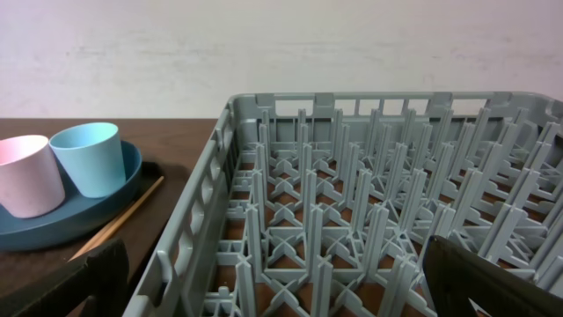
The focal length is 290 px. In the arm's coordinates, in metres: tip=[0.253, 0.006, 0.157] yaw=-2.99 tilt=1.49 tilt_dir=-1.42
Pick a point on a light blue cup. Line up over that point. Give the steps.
Light blue cup: at (92, 179)
Where the gripper would land: below the picture
Offset right in the picture ≈ -0.241 m
Offset up in the picture ≈ 0.231 m
Picture right, in the arm's axes = (cos(yaw), sin(yaw)) = (cos(-2.99), sin(-2.99)) = (-0.989, -0.151)
Picture up, in the arm's axes = (-sin(yaw), cos(yaw)) = (0.151, -0.989)
Move = offset right × picture right + offset up × picture up = -0.241 × (-0.989, -0.151) + 0.231 × (0.151, -0.989) = (0.273, -0.192) m
Target = tip + move = (0.253, 0.006) + (0.273, -0.192) = (0.526, -0.186) m
Length of the move = √(0.273² + (-0.192)²) = 0.334 m
Already lined up (within 0.02 m)? 0.334 ≥ 0.02, so no
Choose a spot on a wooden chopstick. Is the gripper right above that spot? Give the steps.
Wooden chopstick: at (110, 228)
Where the gripper would land: below the picture
Offset right in the picture ≈ -0.200 m
Offset up in the picture ≈ 0.178 m
Picture right, in the arm's axes = (cos(yaw), sin(yaw)) = (cos(-2.99), sin(-2.99)) = (-0.989, -0.151)
Picture up, in the arm's axes = (-sin(yaw), cos(yaw)) = (0.151, -0.989)
Move = offset right × picture right + offset up × picture up = -0.200 × (-0.989, -0.151) + 0.178 × (0.151, -0.989) = (0.225, -0.146) m
Target = tip + move = (0.253, 0.006) + (0.225, -0.146) = (0.478, -0.140) m
Length of the move = √(0.225² + (-0.146)²) = 0.268 m
Lined up (within 0.02 m)? 0.268 ≥ 0.02, so no
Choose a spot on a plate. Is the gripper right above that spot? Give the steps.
Plate: at (83, 212)
Where the gripper would land: below the picture
Offset right in the picture ≈ -0.207 m
Offset up in the picture ≈ 0.160 m
Picture right, in the arm's axes = (cos(yaw), sin(yaw)) = (cos(-2.99), sin(-2.99)) = (-0.989, -0.151)
Picture up, in the arm's axes = (-sin(yaw), cos(yaw)) = (0.151, -0.989)
Move = offset right × picture right + offset up × picture up = -0.207 × (-0.989, -0.151) + 0.160 × (0.151, -0.989) = (0.229, -0.127) m
Target = tip + move = (0.253, 0.006) + (0.229, -0.127) = (0.482, -0.121) m
Length of the move = √(0.229² + (-0.127)²) = 0.262 m
Lined up (within 0.02 m)? 0.262 ≥ 0.02, so no
